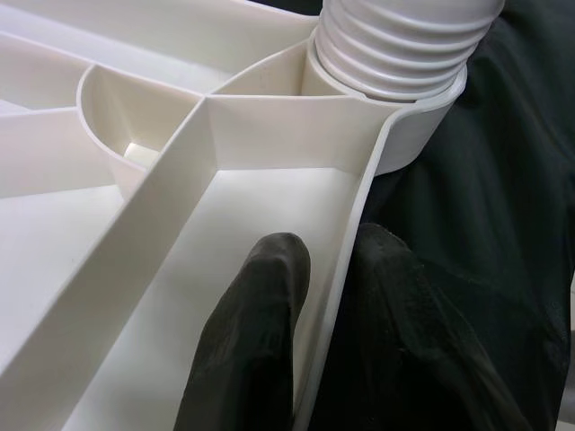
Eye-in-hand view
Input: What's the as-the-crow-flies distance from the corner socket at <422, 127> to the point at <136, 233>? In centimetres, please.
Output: They're about 11cm apart.
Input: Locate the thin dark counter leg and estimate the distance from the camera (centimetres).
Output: I can't answer that: there isn't a thin dark counter leg in the photo.
